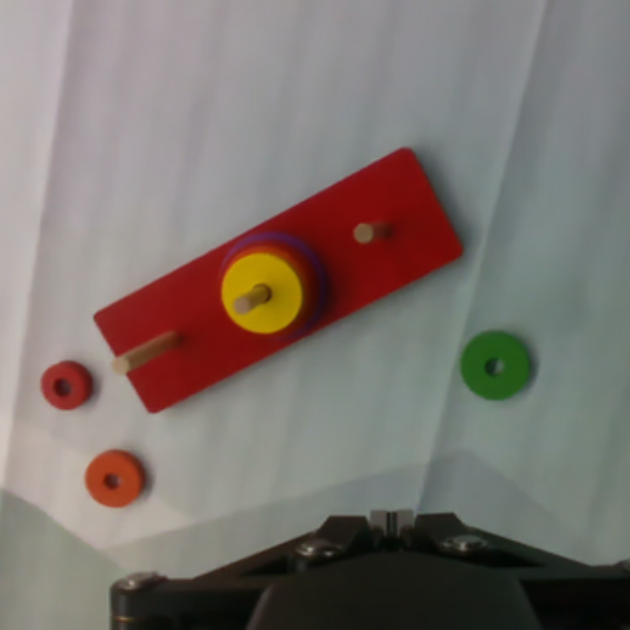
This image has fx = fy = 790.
Give me the width of the red disc at (69, 382), please.
A: 0.024 m B: 0.036 m
Answer: A
How wide is the tiny green disc at (496, 366), so I know how far to open the claw?
A: 0.017 m B: 0.034 m
Answer: B
Figure out whether the red disc at (69, 382) or the yellow disc at (258, 270) is nearer the camera.
A: the yellow disc B: the red disc
Answer: A
What is the depth value of the tiny green disc at (496, 366)?
A: 1.787 m B: 0.837 m C: 0.392 m
Answer: C
How much distance lies between the red disc at (69, 382) and the tiny green disc at (496, 366), point to point?
A: 0.218 m B: 0.104 m
Answer: A
